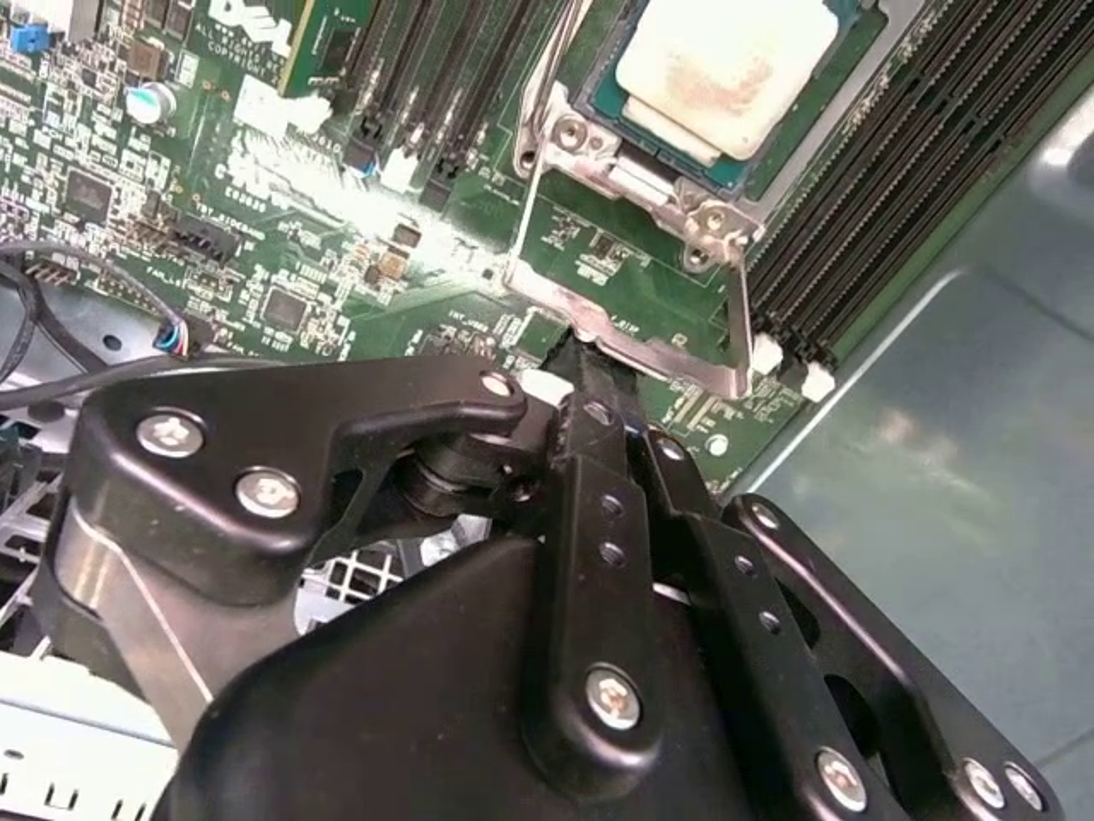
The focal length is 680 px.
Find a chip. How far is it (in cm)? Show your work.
Location: (89, 195)
Endpoints: (66, 192), (110, 202)
Size in pixels = sqrt((110 - 66)^2 + (202 - 192)^2) = 45 px
Physical size ≈ 1.1 cm
Distance = focal length * physical size / size in pixels = 680 * 1.1 / 45 = 16.6 cm
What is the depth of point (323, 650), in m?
0.061
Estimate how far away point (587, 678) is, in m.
0.063
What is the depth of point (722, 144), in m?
0.172
